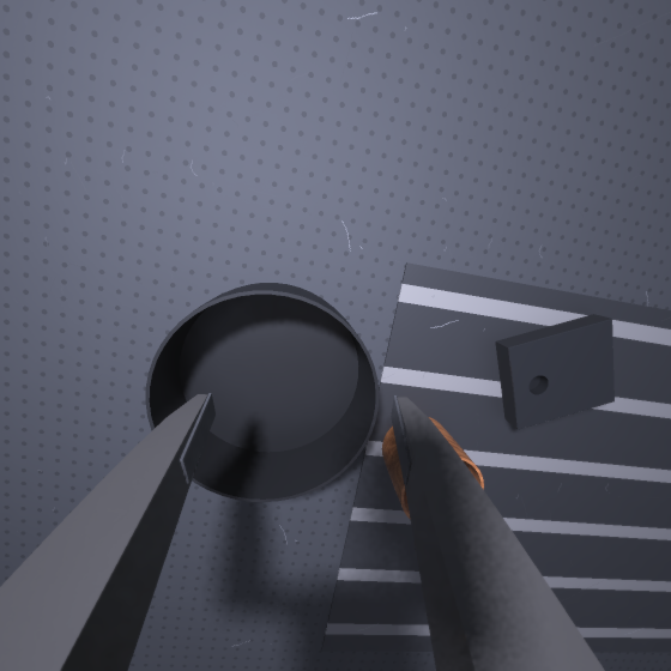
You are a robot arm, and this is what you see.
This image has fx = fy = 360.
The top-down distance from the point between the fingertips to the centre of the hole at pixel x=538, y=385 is 16.5 centimetres.
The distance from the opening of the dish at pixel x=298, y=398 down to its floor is 4.6 centimetres.
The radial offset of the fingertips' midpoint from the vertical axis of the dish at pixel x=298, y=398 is 2.5 centimetres.
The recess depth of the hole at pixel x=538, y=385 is 0.9 centimetres.
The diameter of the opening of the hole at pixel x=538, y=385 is 1.4 centimetres.
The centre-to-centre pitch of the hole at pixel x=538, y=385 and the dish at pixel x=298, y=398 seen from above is 18.2 centimetres.
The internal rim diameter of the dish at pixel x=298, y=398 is 11.9 centimetres.
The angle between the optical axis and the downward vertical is 16 deg.
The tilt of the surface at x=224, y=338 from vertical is 90 deg.
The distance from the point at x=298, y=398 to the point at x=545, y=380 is 17.2 centimetres.
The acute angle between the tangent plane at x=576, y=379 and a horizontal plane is 0 deg.
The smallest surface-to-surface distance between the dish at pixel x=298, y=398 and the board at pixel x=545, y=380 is 9.6 centimetres.
